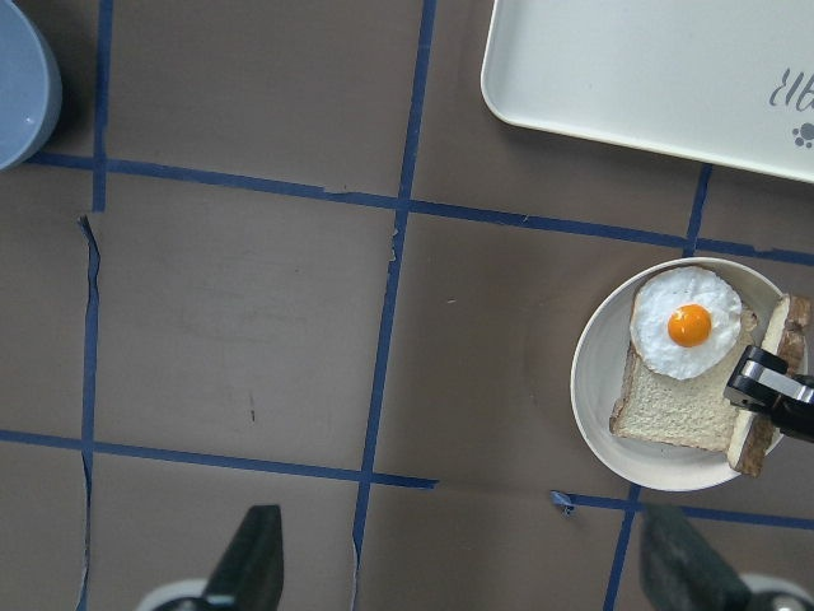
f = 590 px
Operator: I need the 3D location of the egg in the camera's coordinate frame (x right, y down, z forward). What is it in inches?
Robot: [8.5, 0.5, 18.3]
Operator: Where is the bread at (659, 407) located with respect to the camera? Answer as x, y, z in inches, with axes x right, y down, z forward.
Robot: [8.2, 3.4, 19.5]
